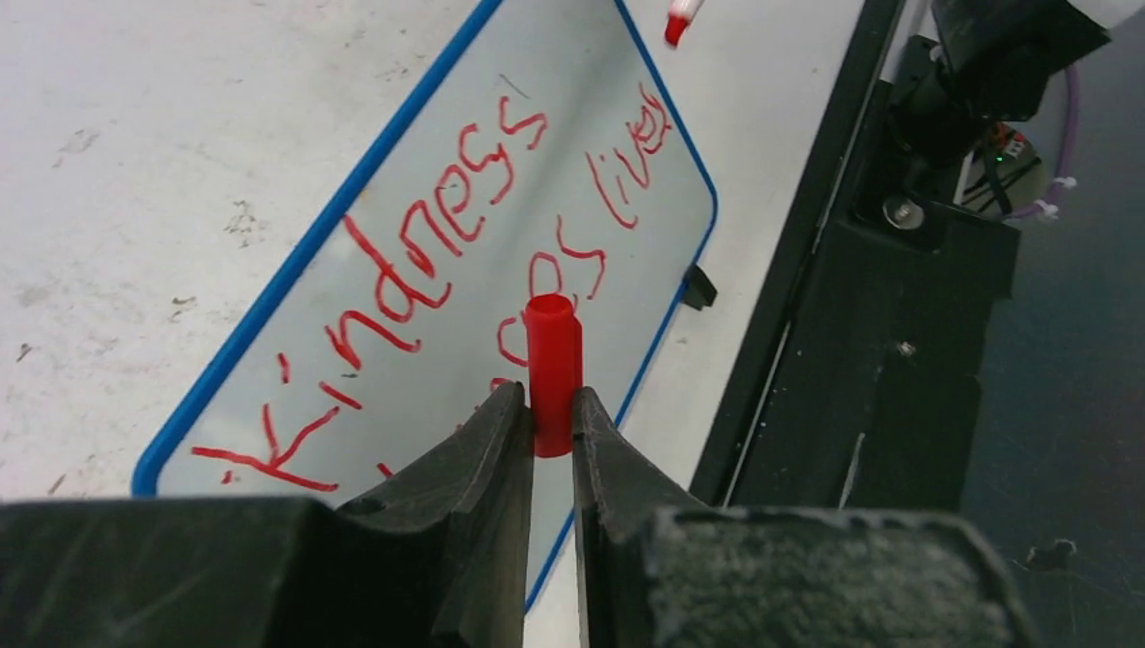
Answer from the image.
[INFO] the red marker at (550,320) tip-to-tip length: 4 centimetres
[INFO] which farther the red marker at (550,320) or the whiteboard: the whiteboard
